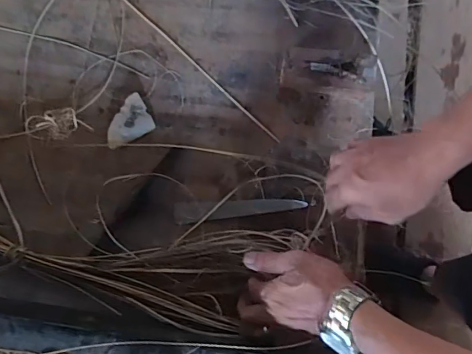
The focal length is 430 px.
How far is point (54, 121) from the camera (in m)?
0.607
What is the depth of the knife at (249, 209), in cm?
58.9
